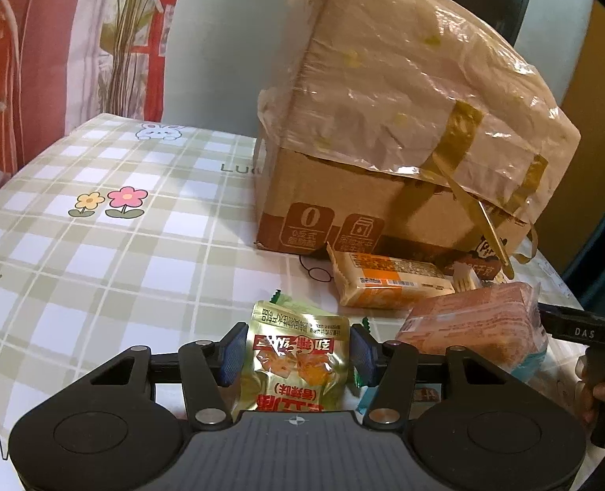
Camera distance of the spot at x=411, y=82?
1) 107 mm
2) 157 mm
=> 2
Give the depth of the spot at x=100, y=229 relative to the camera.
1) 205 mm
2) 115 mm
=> 1
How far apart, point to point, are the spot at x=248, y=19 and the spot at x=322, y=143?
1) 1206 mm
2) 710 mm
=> 1
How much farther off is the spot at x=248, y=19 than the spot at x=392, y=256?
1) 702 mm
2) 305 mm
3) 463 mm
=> 1
